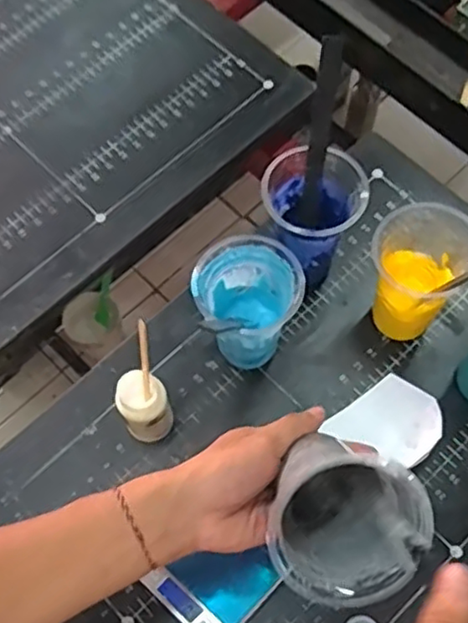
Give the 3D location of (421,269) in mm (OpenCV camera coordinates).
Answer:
(175, -33, 620)

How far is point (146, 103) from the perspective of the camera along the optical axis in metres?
0.774

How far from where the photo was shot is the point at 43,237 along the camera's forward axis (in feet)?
2.308

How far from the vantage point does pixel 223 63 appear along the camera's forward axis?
790mm

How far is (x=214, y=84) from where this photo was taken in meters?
0.783

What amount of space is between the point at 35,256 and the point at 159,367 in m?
0.183

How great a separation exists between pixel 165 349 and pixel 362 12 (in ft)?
1.545

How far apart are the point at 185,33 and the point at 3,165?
0.257 meters

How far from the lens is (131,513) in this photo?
1.275 ft

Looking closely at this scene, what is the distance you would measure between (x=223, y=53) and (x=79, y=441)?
47.0 cm

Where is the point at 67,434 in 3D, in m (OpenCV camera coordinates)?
(-0.158, 0.120, 0.597)

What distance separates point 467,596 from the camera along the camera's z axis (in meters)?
0.261

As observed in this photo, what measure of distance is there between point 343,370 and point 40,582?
0.358 m

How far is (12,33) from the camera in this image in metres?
0.818

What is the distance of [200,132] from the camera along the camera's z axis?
758mm

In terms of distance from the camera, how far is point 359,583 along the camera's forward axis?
0.350 m

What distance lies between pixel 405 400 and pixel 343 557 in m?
0.238

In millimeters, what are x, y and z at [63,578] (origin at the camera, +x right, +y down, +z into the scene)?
(-105, 164, 371)
